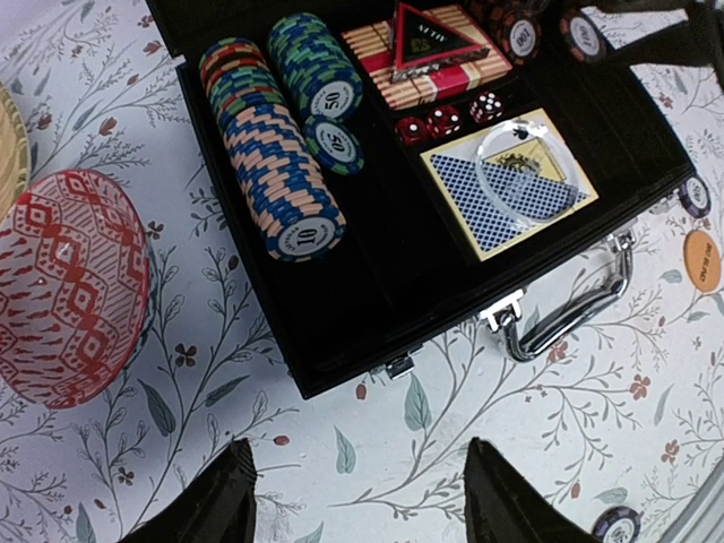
the red triangle left-right offset from the fingertips ... Right 6.4 centimetres
the silver handle at pixel (526,347) left/right of gripper ... Right
Cam view up-or-down from the gripper's centerline for the red triangle ... Up
the red triangle offset from fingertips along pointing direction ... 17.6 centimetres
